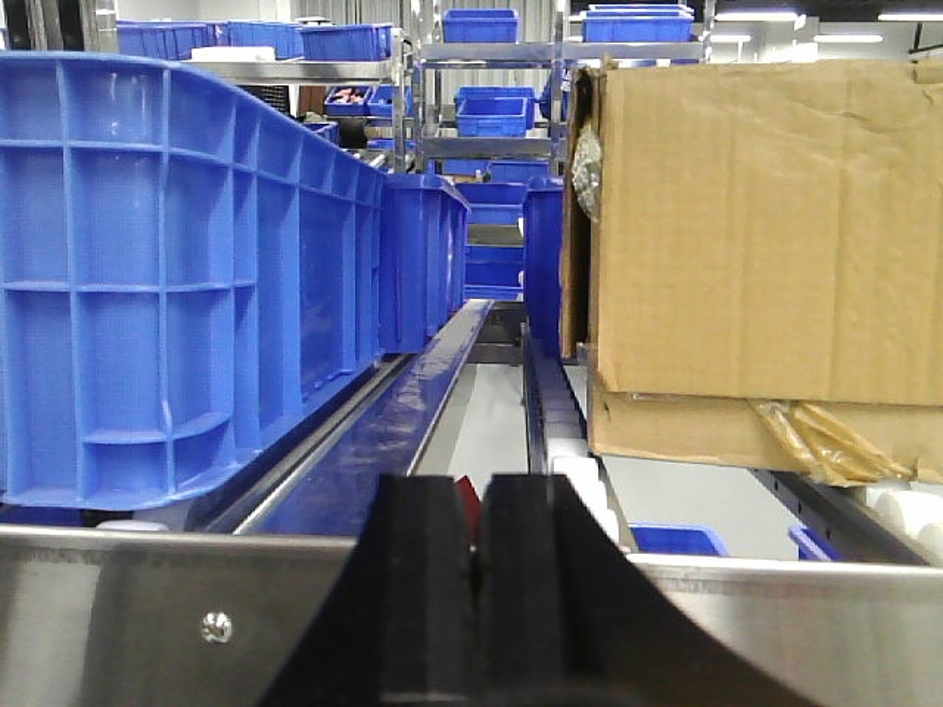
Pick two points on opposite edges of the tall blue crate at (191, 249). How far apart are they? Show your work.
Actual size ≈ 15.7 cm
Edge pixels: (191, 69), (191, 497)
Size in pixels = 497 − 69 = 428 px
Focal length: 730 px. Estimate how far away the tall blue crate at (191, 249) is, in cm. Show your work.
Depth = focal length × actual size / size in pixels = 730 × 15.7 / 428 = 26.8 cm
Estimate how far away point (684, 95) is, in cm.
34.4
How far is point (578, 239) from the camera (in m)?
0.380
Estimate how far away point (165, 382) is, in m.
0.272
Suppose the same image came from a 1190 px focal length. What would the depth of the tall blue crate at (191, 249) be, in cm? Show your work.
Depth = focal length × actual size / size in pixels = 1190 × 15.7 / 428 = 43.7 cm
